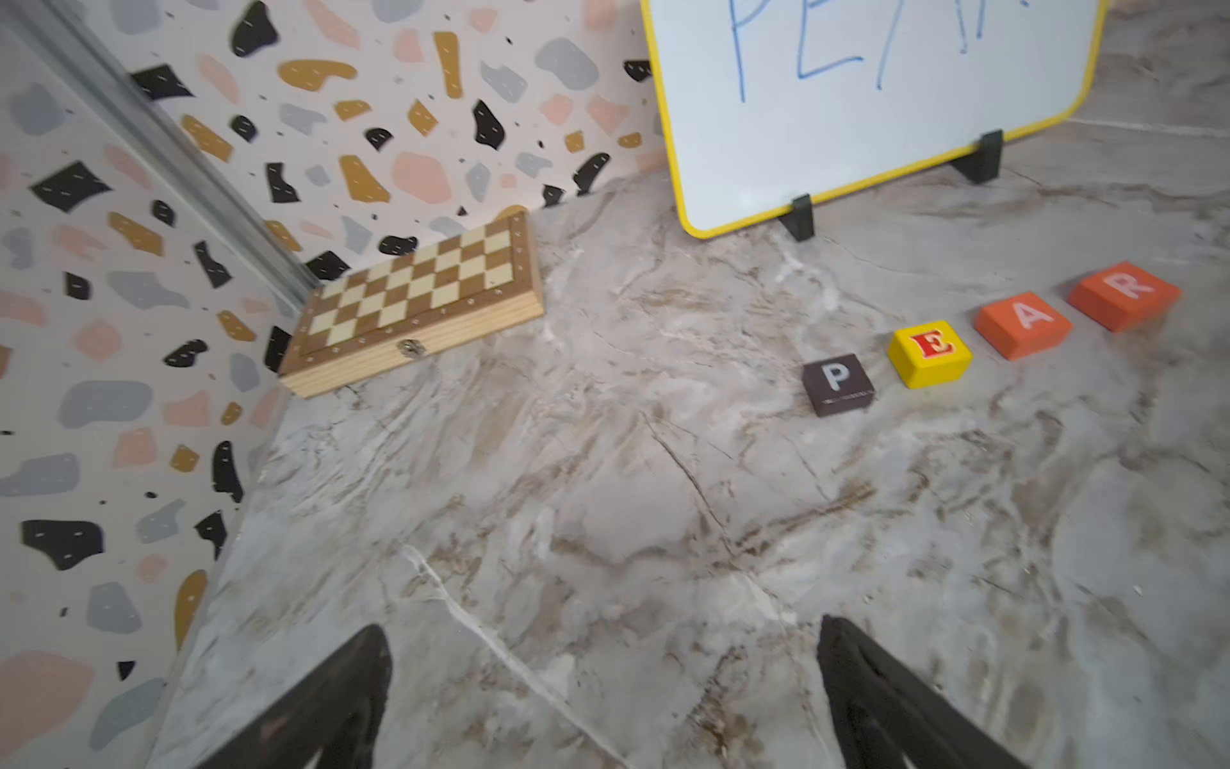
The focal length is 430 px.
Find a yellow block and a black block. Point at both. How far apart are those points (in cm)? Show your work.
Yellow block: at (929, 354), depth ≈ 24.4 cm
Black block: at (839, 388), depth ≈ 25.1 cm
Offset in the image plane ≈ 5.1 cm
Depth offset = 25.1 - 24.4 = 0.7 cm
Straight-line distance = √(offset in the image plane² + depth offset²) = √(5.1² + 0.7²) = 5.1 cm
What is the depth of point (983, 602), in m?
0.191
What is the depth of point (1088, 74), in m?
0.308
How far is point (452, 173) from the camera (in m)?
0.483
